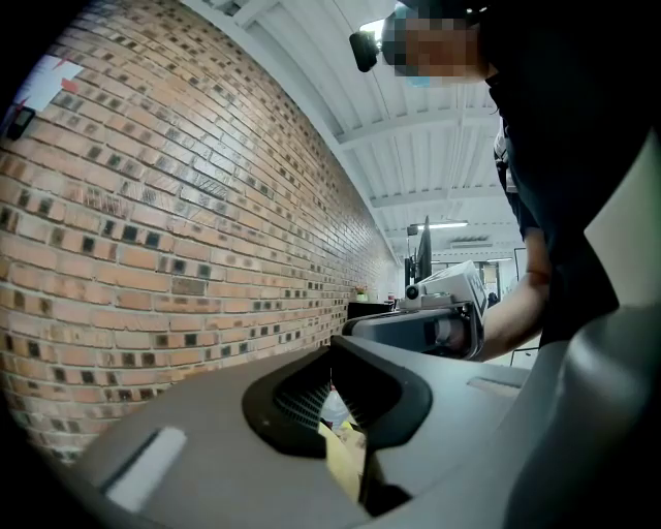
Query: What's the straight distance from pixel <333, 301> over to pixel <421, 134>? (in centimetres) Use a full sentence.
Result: Pixel <333, 301> and pixel <421, 134> are 226.0 centimetres apart.
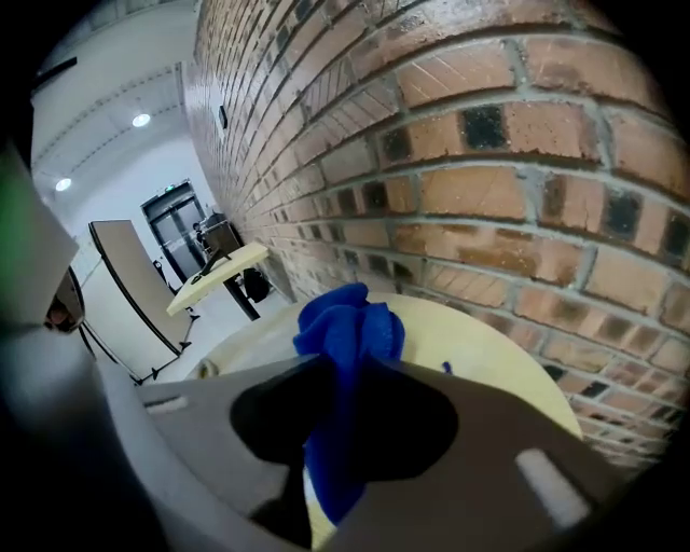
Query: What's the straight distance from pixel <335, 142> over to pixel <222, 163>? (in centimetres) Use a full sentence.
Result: Pixel <335, 142> and pixel <222, 163> are 121.8 centimetres apart.
